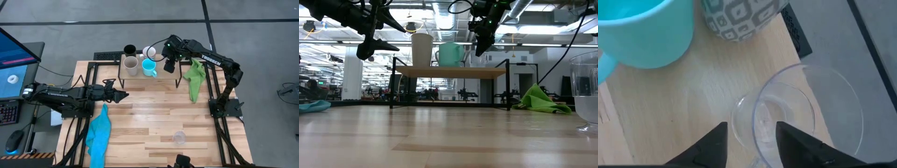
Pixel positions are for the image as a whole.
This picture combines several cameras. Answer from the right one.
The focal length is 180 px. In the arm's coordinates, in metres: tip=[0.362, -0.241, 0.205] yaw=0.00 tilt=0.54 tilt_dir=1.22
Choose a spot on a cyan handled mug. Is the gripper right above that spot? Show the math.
Cyan handled mug: pixel (632, 27)
Going straight down, the gripper lands at: (731, 126)
Offset right in the image ≈ -0.066 m
Offset up in the image ≈ 0.049 m
Image right, in the arm's axes = (cos(yaw), sin(yaw)) = (cos(0.00), sin(0.00)) = (1.000, 0.000)
Image up, in the arm's axes = (-sin(yaw), cos(yaw)) = (0.000, 1.000)
Move = offset right × image right + offset up × image up = -0.066 × (1.000, 0.000) + 0.049 × (0.000, 1.000) = (-0.066, 0.049) m
New position = tip + move = (0.362, -0.241) + (-0.066, 0.049) = (0.296, -0.192) m
Length of the move = √((-0.066)² + 0.049²) = 0.082 m
Lined up (within 0.02 m)? 0.082 ≥ 0.02, so no
